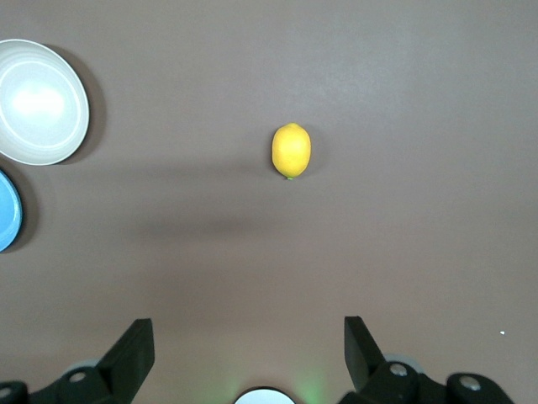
gripper opening for the lemon (cm): 6.0
depth order the lemon vs the blue plate - farther: blue plate
measured distance the blue plate @ <10, 201> to the lemon @ <292, 147> (cm): 52.1
the lemon overall length (cm): 8.8
